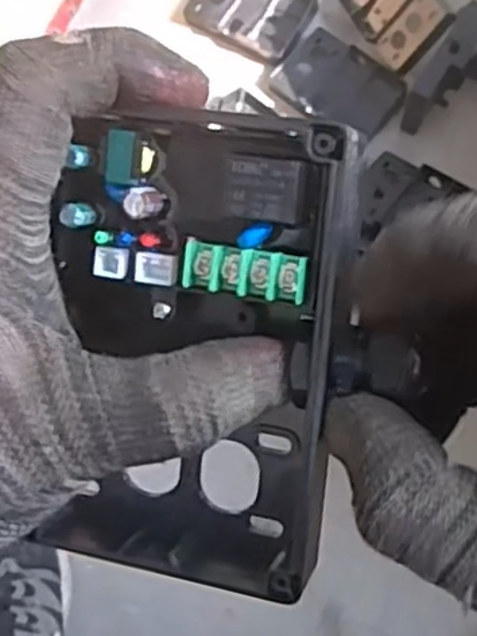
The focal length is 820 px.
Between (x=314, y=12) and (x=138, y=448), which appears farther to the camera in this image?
(x=314, y=12)

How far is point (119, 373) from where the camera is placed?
0.678 ft

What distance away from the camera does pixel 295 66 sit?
84.4 centimetres

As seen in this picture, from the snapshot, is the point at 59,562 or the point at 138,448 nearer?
the point at 138,448

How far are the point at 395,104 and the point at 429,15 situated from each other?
0.093 meters

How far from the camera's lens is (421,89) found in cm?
75.6

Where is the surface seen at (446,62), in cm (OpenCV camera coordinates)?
(20.1, -24.7, 76.0)

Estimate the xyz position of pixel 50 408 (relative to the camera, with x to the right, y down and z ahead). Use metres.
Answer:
(-0.044, 0.021, 0.202)

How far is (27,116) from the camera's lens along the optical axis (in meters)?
0.195

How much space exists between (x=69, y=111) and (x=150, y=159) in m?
0.025

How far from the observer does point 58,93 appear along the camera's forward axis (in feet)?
0.637

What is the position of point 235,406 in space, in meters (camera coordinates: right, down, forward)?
(-0.001, 0.022, 0.208)

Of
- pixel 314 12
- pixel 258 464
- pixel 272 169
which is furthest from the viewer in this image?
pixel 314 12

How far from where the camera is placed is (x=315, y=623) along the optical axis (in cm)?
72.6

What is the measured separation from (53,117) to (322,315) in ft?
0.264

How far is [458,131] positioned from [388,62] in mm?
102

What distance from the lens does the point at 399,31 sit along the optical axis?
0.807m

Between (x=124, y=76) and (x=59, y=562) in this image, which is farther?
(x=59, y=562)

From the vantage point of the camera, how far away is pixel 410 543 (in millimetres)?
189

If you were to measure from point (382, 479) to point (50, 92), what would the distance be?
0.119 metres

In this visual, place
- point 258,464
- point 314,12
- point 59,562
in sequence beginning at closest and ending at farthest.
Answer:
point 258,464
point 59,562
point 314,12

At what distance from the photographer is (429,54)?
788 mm

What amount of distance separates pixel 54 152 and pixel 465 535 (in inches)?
5.20
